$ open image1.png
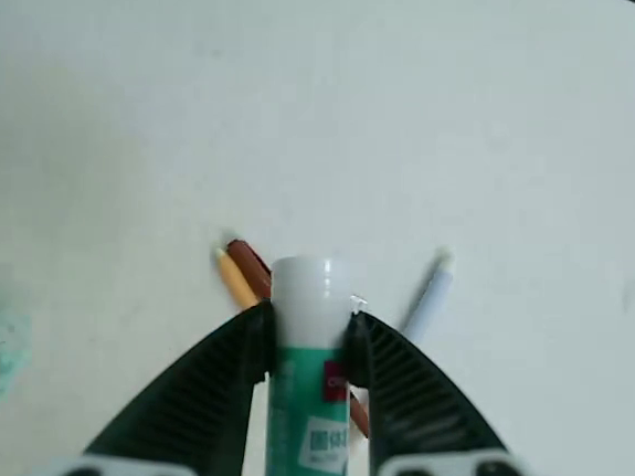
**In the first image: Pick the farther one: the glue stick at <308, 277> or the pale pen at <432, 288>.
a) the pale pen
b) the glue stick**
a) the pale pen

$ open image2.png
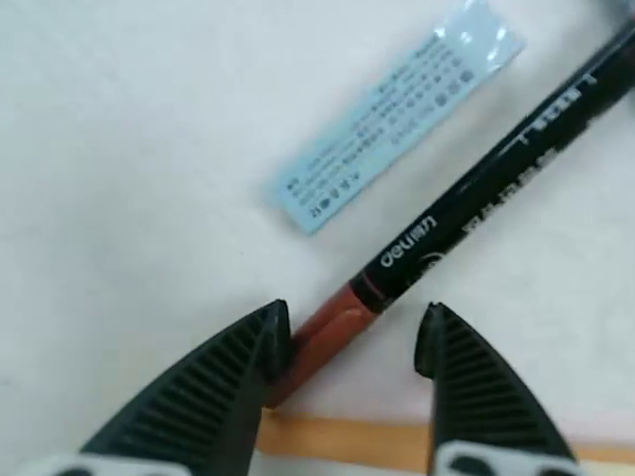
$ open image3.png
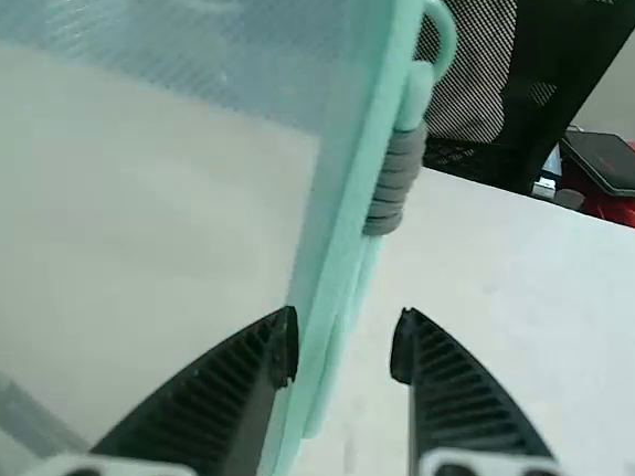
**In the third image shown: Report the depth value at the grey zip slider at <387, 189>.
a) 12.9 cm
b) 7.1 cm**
a) 12.9 cm

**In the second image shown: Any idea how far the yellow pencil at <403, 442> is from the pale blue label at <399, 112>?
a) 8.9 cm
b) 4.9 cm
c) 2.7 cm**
a) 8.9 cm

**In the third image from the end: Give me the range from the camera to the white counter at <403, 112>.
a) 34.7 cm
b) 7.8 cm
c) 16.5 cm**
a) 34.7 cm

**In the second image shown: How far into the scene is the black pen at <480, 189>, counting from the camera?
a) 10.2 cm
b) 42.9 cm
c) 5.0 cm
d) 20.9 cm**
a) 10.2 cm

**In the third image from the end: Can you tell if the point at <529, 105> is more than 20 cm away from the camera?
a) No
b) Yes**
b) Yes

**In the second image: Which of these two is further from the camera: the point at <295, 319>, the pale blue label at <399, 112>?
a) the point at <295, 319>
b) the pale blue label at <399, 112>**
a) the point at <295, 319>

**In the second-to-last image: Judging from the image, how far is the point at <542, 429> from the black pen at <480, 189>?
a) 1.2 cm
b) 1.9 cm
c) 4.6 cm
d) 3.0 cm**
c) 4.6 cm

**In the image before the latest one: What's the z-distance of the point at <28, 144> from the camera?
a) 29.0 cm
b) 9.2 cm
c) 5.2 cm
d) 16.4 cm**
d) 16.4 cm

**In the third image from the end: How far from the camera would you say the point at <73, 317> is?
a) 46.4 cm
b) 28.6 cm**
b) 28.6 cm

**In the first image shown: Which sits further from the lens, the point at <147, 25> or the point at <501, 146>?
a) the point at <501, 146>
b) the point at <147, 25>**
a) the point at <501, 146>

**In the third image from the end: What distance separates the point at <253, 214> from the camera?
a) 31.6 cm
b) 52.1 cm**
a) 31.6 cm

